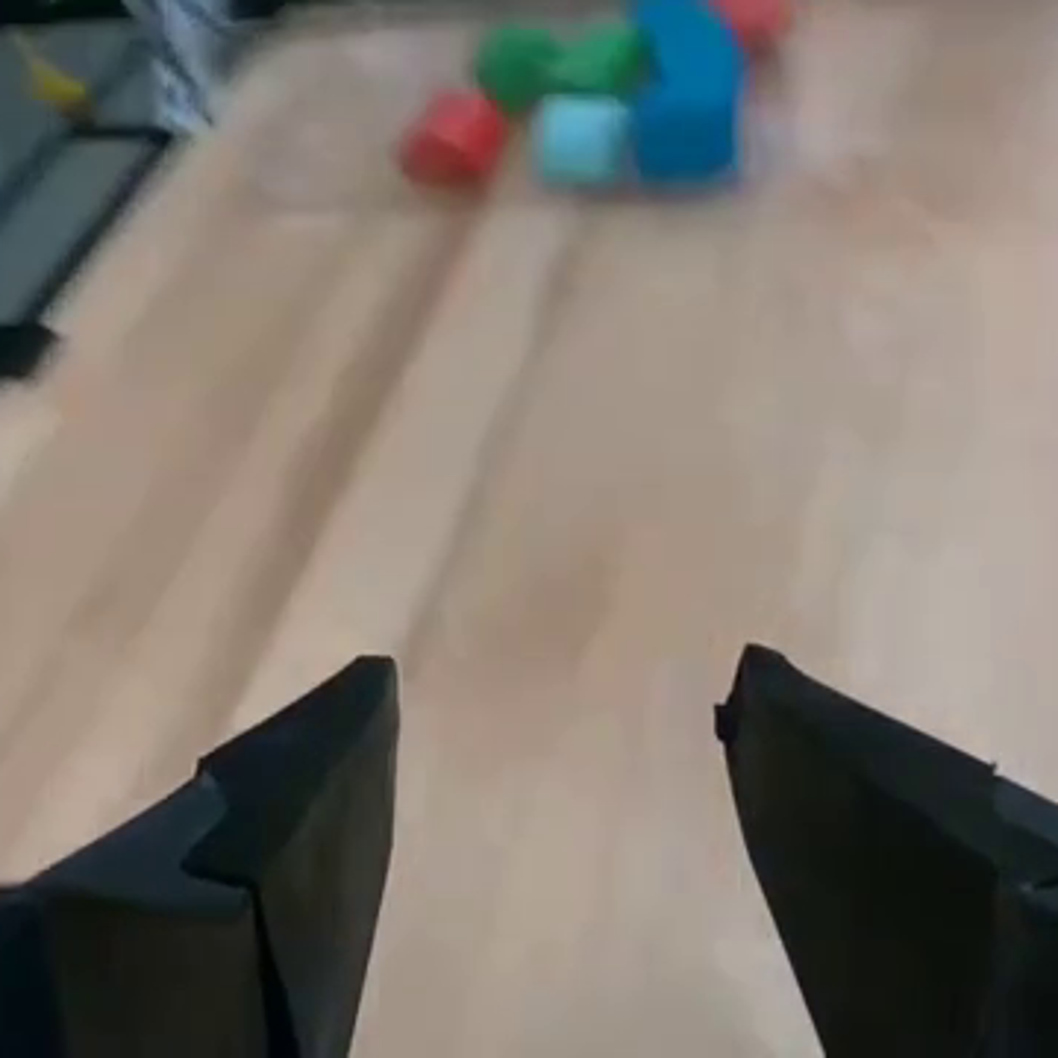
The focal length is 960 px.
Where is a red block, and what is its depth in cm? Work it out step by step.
Position in the image: (456, 133)
Edge pixels: (404, 138), (504, 138)
Span in pixels = 504 - 404 = 100 px
Real span: about 4.1 cm
Depth = focal length * real span / span in pixels = 960 * 4.1 / 100 = 39.4 cm
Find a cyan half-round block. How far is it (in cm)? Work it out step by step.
Position in the image: (580, 133)
Edge pixels: (536, 142), (624, 142)
Span in pixels = 624 - 536 = 88 px
Real span: about 3.5 cm
Depth = focal length * real span / span in pixels = 960 * 3.5 / 88 = 38.2 cm
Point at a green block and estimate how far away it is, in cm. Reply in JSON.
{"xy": [515, 57], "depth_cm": 40.1}
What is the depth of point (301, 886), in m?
0.070
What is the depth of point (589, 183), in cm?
37.5
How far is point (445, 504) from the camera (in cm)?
30.3
